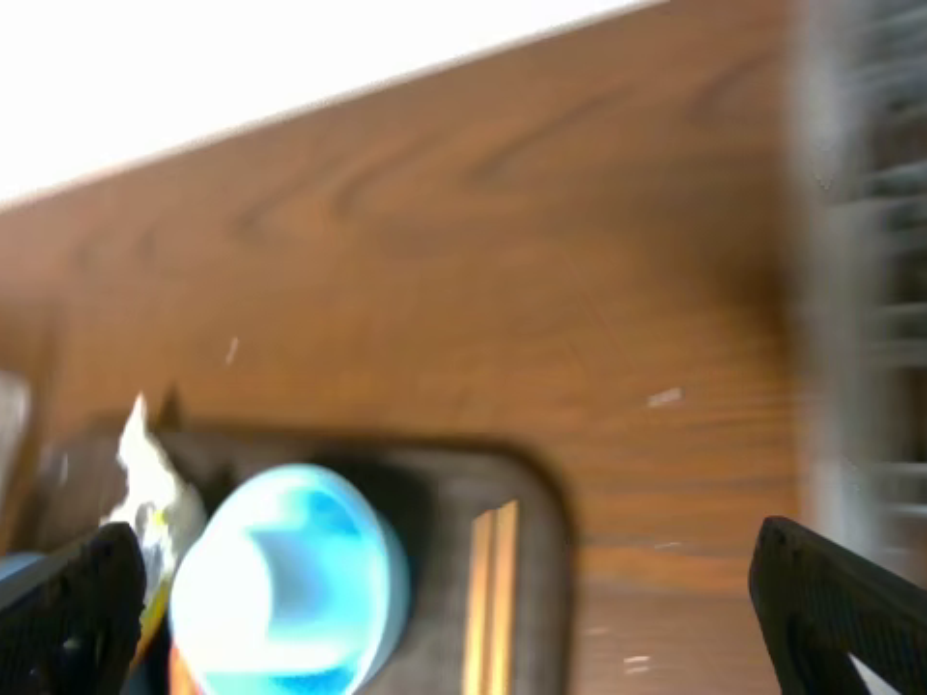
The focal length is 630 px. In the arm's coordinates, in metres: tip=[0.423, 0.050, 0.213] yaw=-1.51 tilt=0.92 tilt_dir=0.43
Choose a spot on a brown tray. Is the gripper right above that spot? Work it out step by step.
Brown tray: at (431, 481)
Going straight down, the gripper lands at: (649, 603)
Error right in the image ≈ -0.105 m
Error up in the image ≈ 0.062 m
Image right, in the arm's axes = (cos(yaw), sin(yaw)) = (cos(-1.51), sin(-1.51)) = (0.061, -0.998)
Image up, in the arm's axes = (-sin(yaw), cos(yaw)) = (0.998, 0.061)
Move = error right × image right + error up × image up = -0.105 × (0.061, -0.998) + 0.062 × (0.998, 0.061) = (0.055, 0.109) m
New position = tip + move = (0.423, 0.050) + (0.055, 0.109) = (0.478, 0.159) m
Length of the move = √(0.055² + 0.109²) = 0.122 m
Lined up (within 0.02 m)? 0.122 ≥ 0.02, so no
